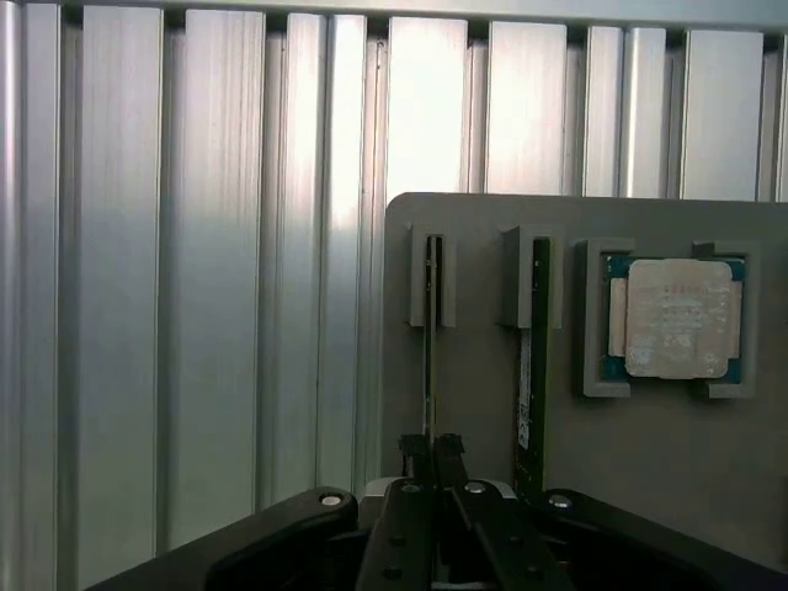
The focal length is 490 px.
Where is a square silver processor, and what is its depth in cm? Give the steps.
Location: (682, 301)
Endpoints: (680, 379), (684, 260)
Size in the image = sqrt((684 - 680)^2 + (379 - 260)^2) = 119 px
Actual size ≈ 4.3 cm
Depth = focal length * actual size / size in the image = 490 * 4.3 / 119 = 17.7 cm
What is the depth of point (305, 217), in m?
0.193
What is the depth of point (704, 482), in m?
0.189
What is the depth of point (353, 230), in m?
0.193
